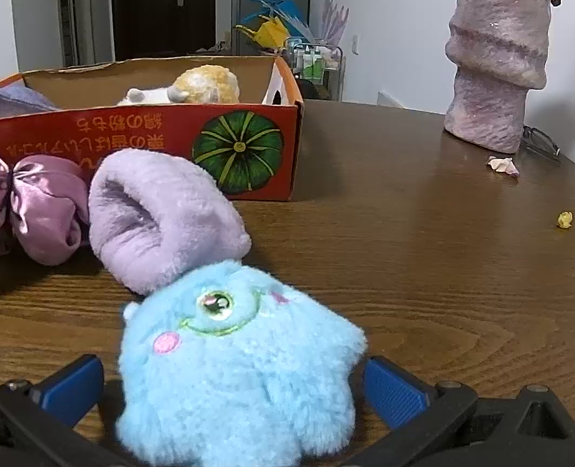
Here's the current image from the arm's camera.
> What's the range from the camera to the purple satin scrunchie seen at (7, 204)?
182 millimetres
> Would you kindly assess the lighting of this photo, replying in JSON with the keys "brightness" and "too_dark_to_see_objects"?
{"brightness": "well lit", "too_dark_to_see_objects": false}
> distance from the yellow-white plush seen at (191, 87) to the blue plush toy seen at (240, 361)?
237 millimetres
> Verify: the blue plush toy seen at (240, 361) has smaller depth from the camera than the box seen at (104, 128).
yes
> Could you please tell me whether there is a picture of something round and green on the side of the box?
Yes, there is.
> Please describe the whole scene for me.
A fluffy light blue plush toy sits on a dark brown wooden table between the gripper's fingers, with a fuzzy lavender item and a shiny purple scrunchie just behind it. A red cardboard box holding some soft items stands at the back left. On the far right is a tall, lumpy greyish-pink object, with a few small items scattered nearby.
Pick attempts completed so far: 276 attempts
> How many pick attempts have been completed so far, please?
276 attempts
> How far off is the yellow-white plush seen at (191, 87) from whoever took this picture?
293 millimetres
